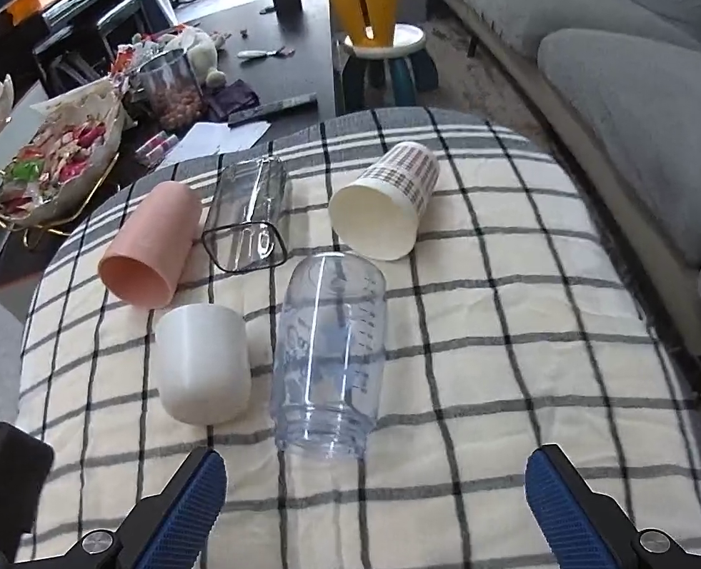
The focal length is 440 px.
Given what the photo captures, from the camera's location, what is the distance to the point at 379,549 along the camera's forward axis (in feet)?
0.751

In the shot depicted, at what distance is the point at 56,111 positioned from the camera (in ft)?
2.236

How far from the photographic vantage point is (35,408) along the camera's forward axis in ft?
1.089

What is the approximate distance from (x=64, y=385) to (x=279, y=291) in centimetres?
22.6

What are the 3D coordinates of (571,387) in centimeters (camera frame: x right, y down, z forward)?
(15.2, 6.8, 27.0)

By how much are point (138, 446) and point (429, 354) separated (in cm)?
23.3

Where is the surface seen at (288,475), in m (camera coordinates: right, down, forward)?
(-0.042, 0.124, 0.266)

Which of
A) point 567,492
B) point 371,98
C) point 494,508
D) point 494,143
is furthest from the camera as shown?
point 371,98

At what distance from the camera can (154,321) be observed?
0.367 m

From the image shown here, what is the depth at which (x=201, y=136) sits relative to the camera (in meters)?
0.707

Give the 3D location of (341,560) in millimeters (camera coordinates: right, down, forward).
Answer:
(-8, 165, 228)

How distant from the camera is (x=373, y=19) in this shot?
3.731ft

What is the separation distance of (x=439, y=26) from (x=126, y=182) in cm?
186.1

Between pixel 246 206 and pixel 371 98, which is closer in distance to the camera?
pixel 246 206

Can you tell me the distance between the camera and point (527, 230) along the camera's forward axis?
0.359 metres

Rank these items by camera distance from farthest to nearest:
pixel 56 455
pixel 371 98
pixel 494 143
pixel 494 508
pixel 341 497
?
pixel 371 98, pixel 494 143, pixel 56 455, pixel 341 497, pixel 494 508

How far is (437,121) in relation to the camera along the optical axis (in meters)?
0.473

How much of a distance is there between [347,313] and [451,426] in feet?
0.331

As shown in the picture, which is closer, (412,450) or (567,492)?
(567,492)

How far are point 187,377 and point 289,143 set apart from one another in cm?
31.8

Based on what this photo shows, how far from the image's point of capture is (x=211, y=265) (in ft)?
1.296

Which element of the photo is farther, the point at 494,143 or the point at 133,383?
the point at 494,143

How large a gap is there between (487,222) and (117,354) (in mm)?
348
